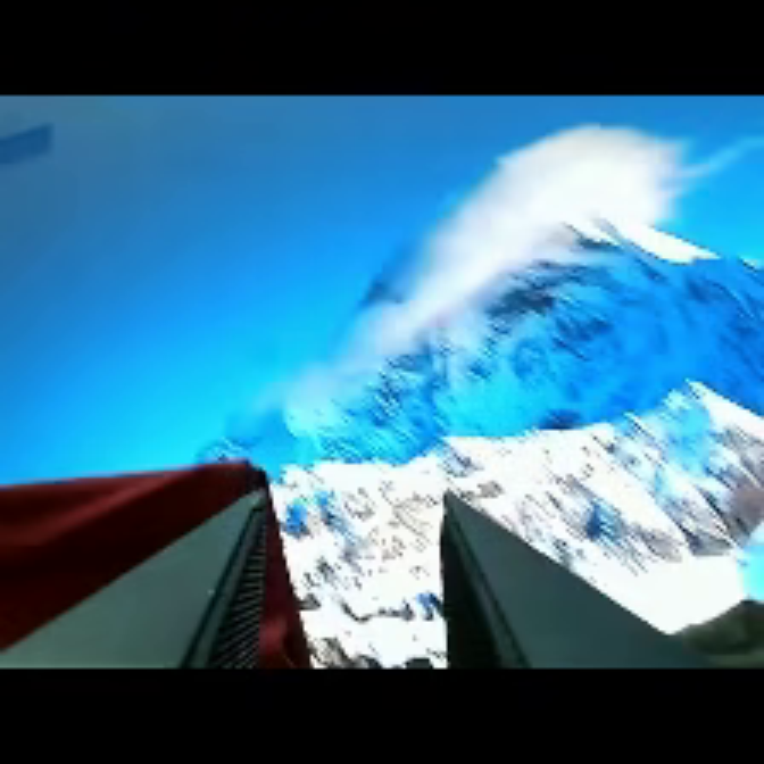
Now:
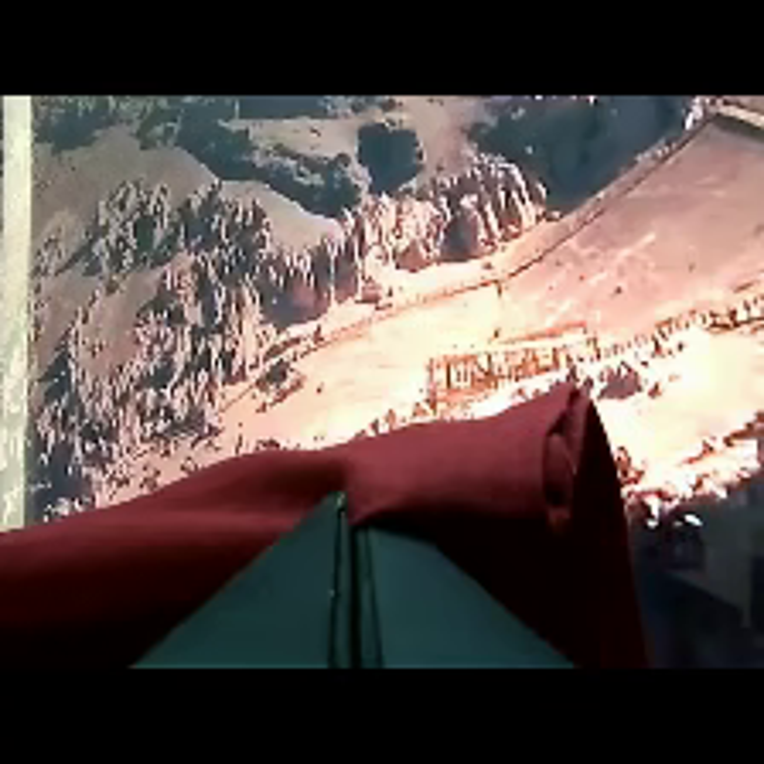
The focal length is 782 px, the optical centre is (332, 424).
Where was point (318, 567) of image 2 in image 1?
on the gripper
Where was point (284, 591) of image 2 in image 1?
on the gripper
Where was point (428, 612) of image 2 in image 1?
on the gripper
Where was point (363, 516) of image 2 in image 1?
on the gripper
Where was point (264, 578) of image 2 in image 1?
on the gripper
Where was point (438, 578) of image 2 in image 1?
on the gripper
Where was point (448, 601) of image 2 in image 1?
on the gripper
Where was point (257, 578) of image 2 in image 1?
on the gripper
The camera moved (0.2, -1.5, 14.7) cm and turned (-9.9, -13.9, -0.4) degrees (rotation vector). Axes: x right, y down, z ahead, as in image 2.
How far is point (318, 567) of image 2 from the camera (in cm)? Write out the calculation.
Same point in image 1: it moves with the camera, so can't triangulate
Depth by eye ≈ 12.6 cm
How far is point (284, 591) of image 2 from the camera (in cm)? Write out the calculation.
Same point in image 1: it moves with the camera, so can't triangulate
Depth by eye ≈ 11.7 cm
